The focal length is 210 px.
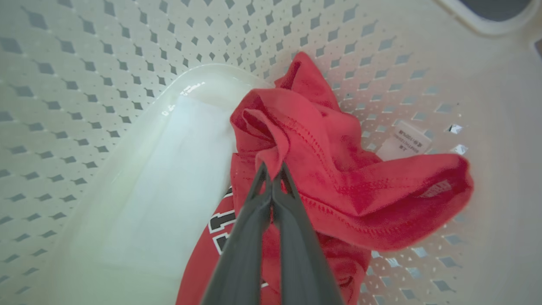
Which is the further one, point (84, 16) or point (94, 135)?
point (94, 135)

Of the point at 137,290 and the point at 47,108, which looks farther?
the point at 137,290

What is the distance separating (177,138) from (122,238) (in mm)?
81

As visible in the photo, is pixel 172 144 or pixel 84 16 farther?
pixel 172 144

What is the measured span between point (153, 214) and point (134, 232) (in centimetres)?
1.7

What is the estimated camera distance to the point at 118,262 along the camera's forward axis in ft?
0.452

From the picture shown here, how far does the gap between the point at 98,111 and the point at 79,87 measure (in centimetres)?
2.1

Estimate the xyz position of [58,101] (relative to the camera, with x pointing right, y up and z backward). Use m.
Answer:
(-0.118, 0.028, -0.113)

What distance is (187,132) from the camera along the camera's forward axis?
17.0 cm

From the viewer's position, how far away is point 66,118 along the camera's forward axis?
12.2cm

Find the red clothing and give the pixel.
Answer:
[339, 178]

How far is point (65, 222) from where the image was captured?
0.430 feet

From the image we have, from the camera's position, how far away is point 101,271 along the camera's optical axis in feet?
0.437

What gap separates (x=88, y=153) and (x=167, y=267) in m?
0.097

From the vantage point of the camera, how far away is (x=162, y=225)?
15.1 centimetres

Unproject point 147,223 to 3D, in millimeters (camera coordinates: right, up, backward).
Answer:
(-89, -52, -149)

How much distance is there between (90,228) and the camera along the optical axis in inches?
5.43

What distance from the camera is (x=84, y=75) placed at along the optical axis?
0.117 metres
